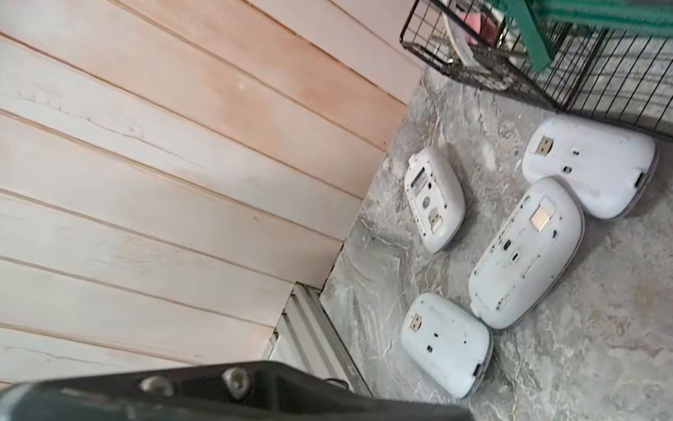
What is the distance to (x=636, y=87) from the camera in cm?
30.7

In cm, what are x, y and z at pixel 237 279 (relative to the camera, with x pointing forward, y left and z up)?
(67.4, 11.9, -8.6)

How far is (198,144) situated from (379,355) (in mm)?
305

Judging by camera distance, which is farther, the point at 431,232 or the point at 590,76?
the point at 431,232

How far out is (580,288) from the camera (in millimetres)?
302

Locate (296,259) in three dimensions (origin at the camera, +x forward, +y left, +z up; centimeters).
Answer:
(68.1, 4.7, -6.3)

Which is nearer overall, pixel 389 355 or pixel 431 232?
pixel 431 232

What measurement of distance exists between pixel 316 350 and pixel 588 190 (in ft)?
1.258

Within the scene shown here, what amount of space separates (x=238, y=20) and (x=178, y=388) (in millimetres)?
540

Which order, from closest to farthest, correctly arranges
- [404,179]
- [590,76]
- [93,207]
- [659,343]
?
1. [659,343]
2. [590,76]
3. [404,179]
4. [93,207]

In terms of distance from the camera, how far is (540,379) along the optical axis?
0.306 meters

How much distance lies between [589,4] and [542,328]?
194 millimetres

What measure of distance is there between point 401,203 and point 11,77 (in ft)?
1.258

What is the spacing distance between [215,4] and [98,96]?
0.146 meters

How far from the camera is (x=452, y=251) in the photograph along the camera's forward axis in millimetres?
439

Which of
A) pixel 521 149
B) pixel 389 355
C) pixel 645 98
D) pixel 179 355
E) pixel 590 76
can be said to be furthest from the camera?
pixel 179 355

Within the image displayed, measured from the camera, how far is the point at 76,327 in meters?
0.650

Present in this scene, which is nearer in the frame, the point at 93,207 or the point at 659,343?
the point at 659,343

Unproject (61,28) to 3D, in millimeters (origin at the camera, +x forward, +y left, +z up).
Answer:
(561, 248, 155)

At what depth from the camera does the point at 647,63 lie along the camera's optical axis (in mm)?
312

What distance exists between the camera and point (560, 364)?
297mm

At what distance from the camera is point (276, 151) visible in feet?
2.089

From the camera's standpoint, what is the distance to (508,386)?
1.080ft
